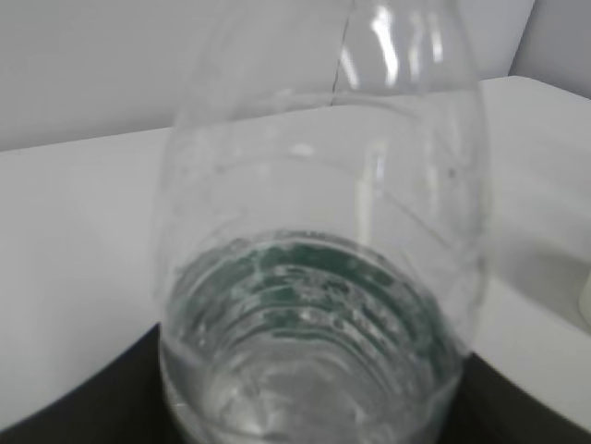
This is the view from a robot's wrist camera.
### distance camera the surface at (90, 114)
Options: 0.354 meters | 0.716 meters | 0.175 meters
0.354 meters

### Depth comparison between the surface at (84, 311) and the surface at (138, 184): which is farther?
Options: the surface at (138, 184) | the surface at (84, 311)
the surface at (138, 184)

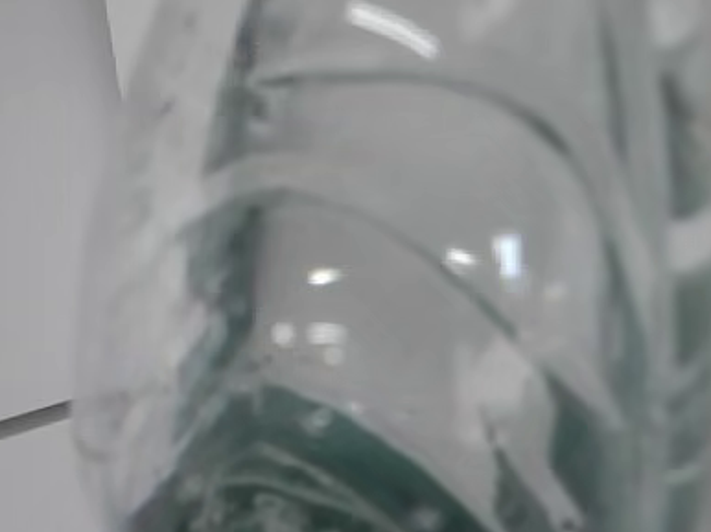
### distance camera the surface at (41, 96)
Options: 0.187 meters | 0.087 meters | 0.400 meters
0.400 meters

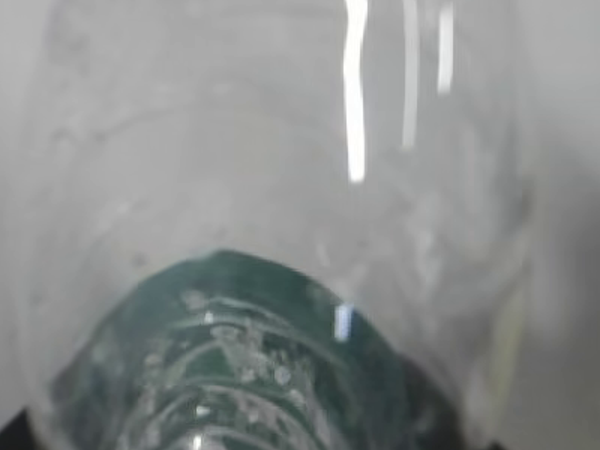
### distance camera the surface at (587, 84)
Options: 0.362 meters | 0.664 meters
0.362 meters

